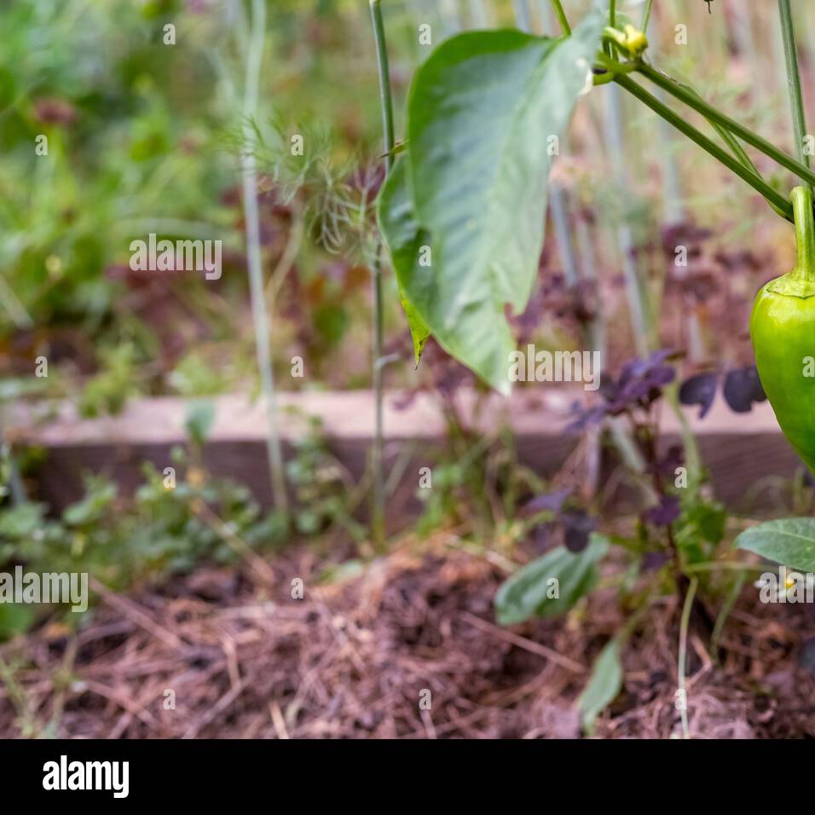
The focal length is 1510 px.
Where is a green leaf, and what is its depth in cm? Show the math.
Position in the image: (488, 177)
Edges: (459, 357), (512, 31)
Span in pixels = sqrt((512 - 459)^2 + (357 - 31)^2) = 330 px
Real span ≈ 10.8 cm
Depth = focal length * real span / span in pixels = 1510 * 10.8 / 330 = 49.4 cm
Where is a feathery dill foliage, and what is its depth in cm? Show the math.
Position in the image: (317, 182)
Edges: (247, 122), (377, 235)
Span in pixels = sqrt((377 - 247)^2 + (235 - 122)^2) = 172 px
Real span ≈ 9.5 cm
Depth = focal length * real span / span in pixels = 1510 * 9.5 / 172 = 83.4 cm
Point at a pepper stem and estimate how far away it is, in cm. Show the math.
Position in the image: (805, 231)
Edges: (800, 187), (808, 275)
Span in pixels = sqrt((808 - 800)^2 + (275 - 187)^2) = 88 px
Real span ≈ 3.3 cm
Depth = focal length * real span / span in pixels = 1510 * 3.3 / 88 = 56.6 cm
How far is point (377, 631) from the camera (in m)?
0.90
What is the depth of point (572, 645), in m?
0.89
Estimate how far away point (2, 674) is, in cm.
93.5
